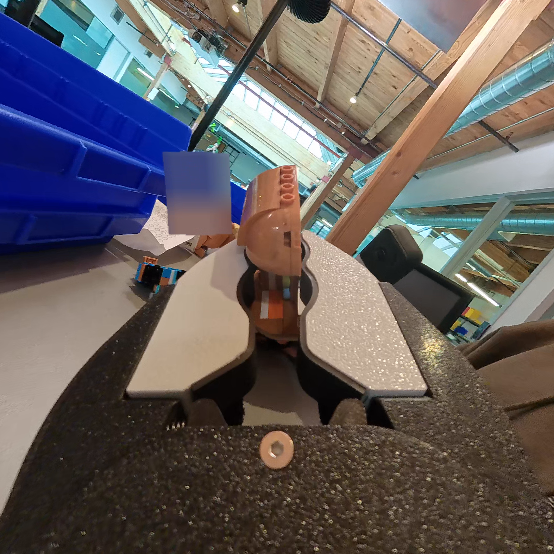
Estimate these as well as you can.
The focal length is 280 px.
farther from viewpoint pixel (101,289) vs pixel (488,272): Pixel (488,272)
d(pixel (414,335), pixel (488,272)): 573.4 centimeters
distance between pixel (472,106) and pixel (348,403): 315.8 centimeters
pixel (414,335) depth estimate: 7.7 centimeters
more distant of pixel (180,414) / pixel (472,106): Pixel (472,106)
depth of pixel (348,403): 6.2 centimeters
